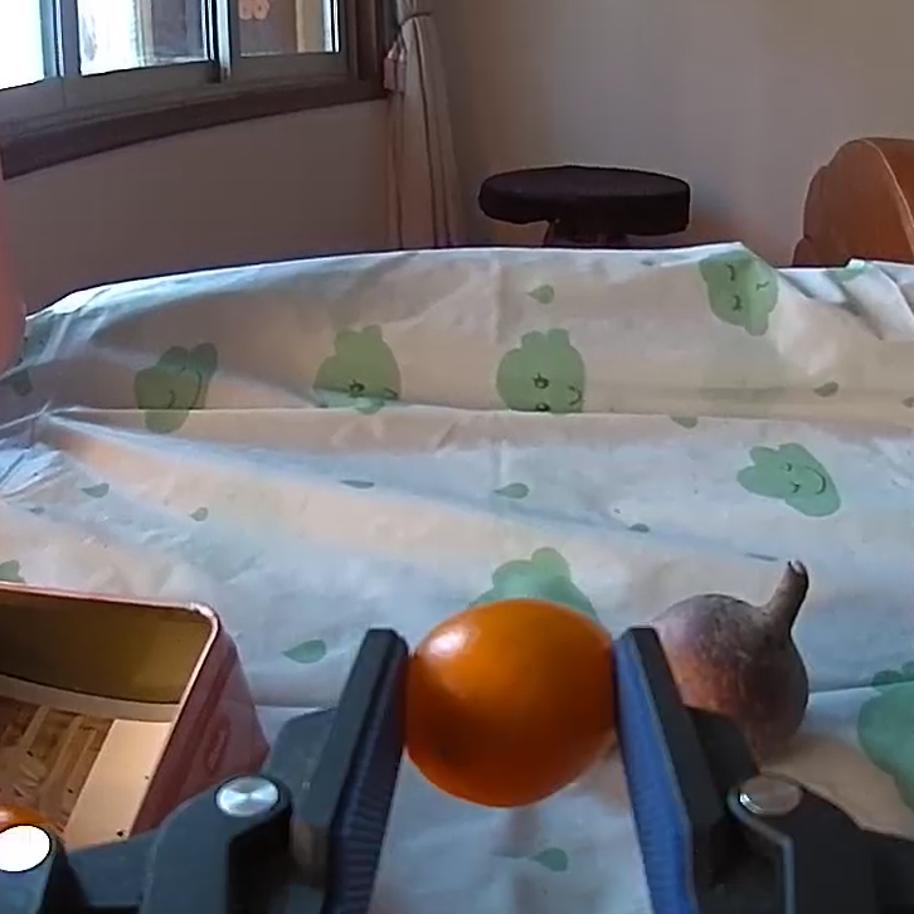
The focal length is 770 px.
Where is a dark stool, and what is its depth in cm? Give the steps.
Position in the image: (591, 205)
Endpoints: (478, 201), (688, 209)
Size in the image = sqrt((688 - 478)^2 + (209 - 201)^2) = 210 px
Real size ≈ 56.9 cm
Distance = focal length * real size / size in the image = 770 * 56.9 / 210 = 208.6 cm
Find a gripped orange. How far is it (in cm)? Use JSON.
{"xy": [514, 682], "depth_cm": 10.8}
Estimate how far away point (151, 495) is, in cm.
31.1
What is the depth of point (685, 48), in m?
2.132
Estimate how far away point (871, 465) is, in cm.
33.2
